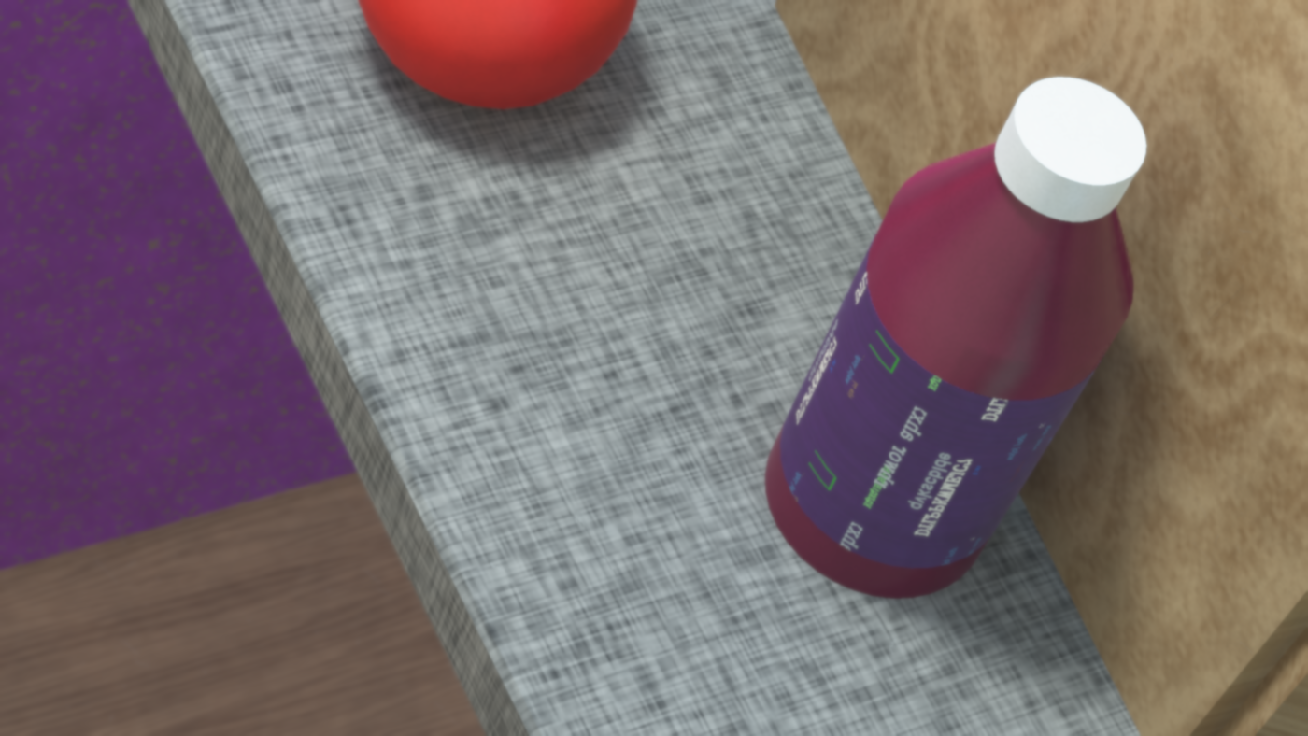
Q: Depth of the spot at pixel <1284, 189> from the viewer?
A: 62.2cm
Q: Distance of the bottle at <960, 347> from camera < 100cm? Answer yes or no.
A: yes
Q: At what distance from the camera does the spot at pixel <1188, 580> appear?
A: 68.2cm
Q: Checking: how far is the spot at pixel <98, 433> from my camera right now?
A: 164.4cm
Q: How far off is the spot at pixel <458, 274> from whoever took this picture?
A: 74.6cm
